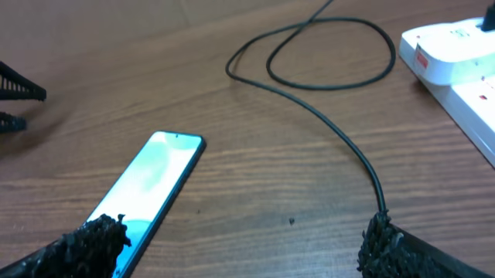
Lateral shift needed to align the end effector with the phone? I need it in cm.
left: 10.2
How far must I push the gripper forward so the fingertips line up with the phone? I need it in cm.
12.4
